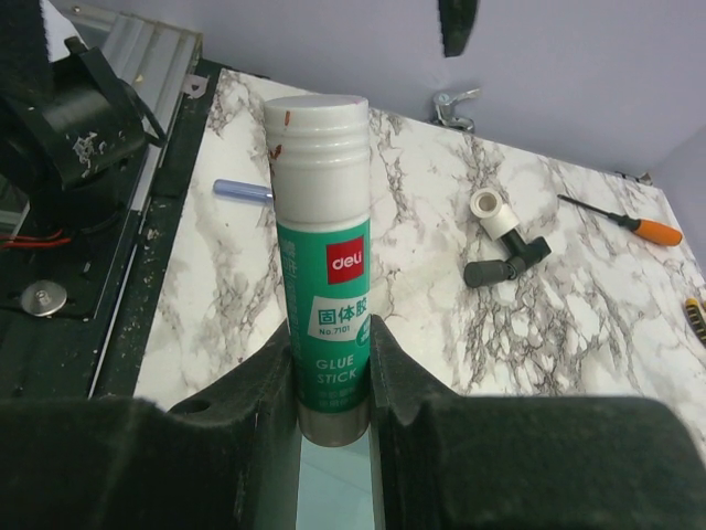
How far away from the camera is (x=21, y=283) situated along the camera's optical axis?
329 mm

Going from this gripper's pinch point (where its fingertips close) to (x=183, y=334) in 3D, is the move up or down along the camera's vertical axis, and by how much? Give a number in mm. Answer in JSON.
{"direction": "down", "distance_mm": 34}

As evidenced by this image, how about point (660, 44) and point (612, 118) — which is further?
point (612, 118)

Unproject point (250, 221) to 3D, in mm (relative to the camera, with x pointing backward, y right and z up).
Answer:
(-427, -104, 46)

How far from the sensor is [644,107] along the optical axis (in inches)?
24.83

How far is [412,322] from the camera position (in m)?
0.425

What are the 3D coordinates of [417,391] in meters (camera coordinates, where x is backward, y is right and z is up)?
(-0.081, 0.011, -0.023)

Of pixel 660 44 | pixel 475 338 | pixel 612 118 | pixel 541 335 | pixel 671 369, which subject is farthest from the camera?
pixel 612 118

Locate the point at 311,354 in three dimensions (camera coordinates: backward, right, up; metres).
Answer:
(-0.097, -0.010, -0.019)

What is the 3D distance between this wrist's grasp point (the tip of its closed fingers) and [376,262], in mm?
301

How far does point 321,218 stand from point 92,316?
32.8cm

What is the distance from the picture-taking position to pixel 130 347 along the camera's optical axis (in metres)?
0.350

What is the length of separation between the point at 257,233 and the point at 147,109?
141 millimetres

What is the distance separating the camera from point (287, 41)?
54.6cm

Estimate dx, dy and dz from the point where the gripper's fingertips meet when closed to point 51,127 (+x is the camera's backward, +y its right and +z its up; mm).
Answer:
(-109, -179, 104)

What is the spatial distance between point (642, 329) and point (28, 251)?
0.644 metres

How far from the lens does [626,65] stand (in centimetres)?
57.4

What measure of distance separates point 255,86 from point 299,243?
0.507 meters

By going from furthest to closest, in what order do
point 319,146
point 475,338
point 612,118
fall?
point 612,118
point 475,338
point 319,146

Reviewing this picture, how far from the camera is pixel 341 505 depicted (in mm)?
323

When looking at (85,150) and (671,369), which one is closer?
(85,150)

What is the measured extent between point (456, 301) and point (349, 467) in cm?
20.1

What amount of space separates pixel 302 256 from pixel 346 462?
0.299 meters

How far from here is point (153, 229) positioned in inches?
16.04

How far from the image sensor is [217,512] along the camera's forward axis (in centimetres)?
6.0

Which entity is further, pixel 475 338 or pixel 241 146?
pixel 241 146

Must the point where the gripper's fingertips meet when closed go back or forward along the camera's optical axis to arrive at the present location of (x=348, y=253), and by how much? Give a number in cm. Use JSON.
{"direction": "back", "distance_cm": 6.3}
